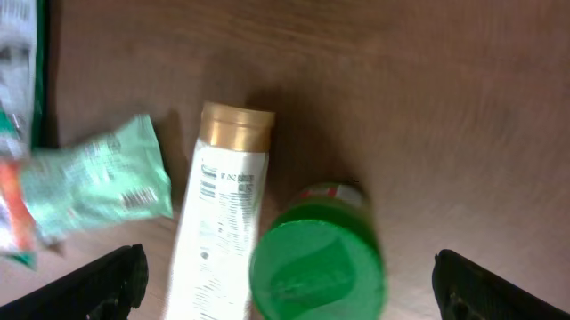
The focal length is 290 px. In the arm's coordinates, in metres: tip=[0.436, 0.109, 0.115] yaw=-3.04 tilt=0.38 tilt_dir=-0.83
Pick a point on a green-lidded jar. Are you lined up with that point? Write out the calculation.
Green-lidded jar: at (317, 281)
Going straight down, the gripper lands at: (302, 224)
Error right in the picture ~ 0.008 m
Error up in the picture ~ -0.027 m
Picture right, in the arm's axes = (cos(yaw), sin(yaw)) = (cos(-3.04), sin(-3.04)) = (-0.995, -0.101)
Picture up, in the arm's axes = (-sin(yaw), cos(yaw)) = (0.101, -0.995)
Move = error right * picture right + error up * picture up = 0.008 * (-0.995, -0.101) + (-0.027) * (0.101, -0.995) = (-0.011, 0.026) m
New position = tip + move = (0.436, 0.109) + (-0.011, 0.026) = (0.425, 0.135) m
Length of the move = sqrt((-0.011)**2 + 0.026**2) = 0.028 m
Lined up (within 0.02 m)? 0.028 >= 0.02, so no
